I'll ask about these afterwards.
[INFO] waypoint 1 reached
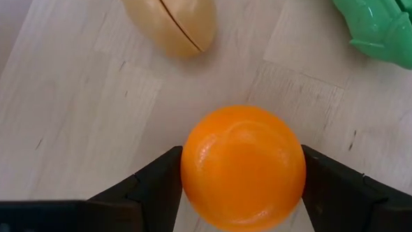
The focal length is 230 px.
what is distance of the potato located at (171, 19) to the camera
8.9 centimeters.
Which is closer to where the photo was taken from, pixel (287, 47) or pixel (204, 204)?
Pixel (204, 204).
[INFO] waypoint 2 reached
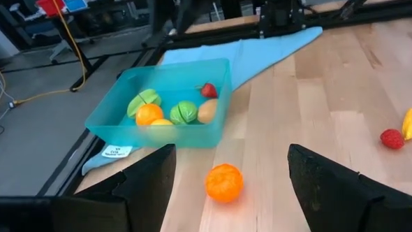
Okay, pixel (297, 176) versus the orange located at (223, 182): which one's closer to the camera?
Pixel (297, 176).
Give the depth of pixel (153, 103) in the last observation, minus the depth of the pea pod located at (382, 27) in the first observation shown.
38.3 centimeters.
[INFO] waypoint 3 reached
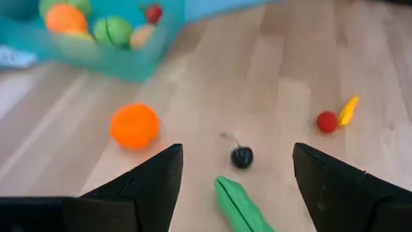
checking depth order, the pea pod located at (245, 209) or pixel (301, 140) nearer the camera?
The pea pod located at (245, 209).
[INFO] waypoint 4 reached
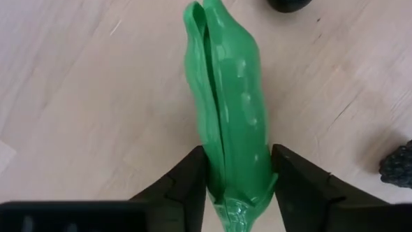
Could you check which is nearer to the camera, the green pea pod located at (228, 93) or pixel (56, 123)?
The green pea pod located at (228, 93).
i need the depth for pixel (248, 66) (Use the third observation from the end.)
52.5 centimeters.
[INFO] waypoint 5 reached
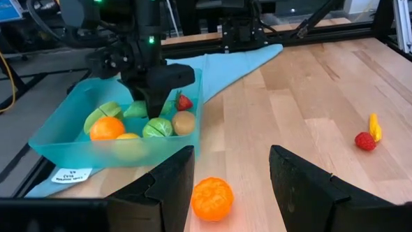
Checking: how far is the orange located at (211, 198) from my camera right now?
25.5 centimeters.
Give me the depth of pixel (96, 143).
31.9 centimeters.
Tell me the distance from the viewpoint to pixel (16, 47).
323.6 centimeters.
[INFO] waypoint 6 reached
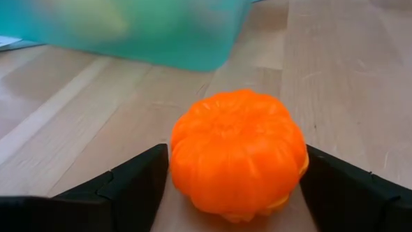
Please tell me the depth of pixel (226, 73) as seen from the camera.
16.0 centimeters.
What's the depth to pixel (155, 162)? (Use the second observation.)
8.4 centimeters.
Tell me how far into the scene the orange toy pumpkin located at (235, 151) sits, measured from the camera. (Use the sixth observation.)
6.7 centimeters.
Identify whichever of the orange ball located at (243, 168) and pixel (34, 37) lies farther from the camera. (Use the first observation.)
Pixel (34, 37).
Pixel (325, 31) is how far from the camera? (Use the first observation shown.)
11.5 centimeters.
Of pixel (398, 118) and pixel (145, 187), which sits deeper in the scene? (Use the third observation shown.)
Pixel (398, 118).
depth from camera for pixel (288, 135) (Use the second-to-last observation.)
36.1 centimeters.
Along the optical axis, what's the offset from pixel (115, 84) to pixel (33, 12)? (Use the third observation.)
6.3 centimeters.
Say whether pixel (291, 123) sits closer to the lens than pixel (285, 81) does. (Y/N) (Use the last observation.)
Y.
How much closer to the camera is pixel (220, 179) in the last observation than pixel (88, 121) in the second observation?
35.4 centimeters.
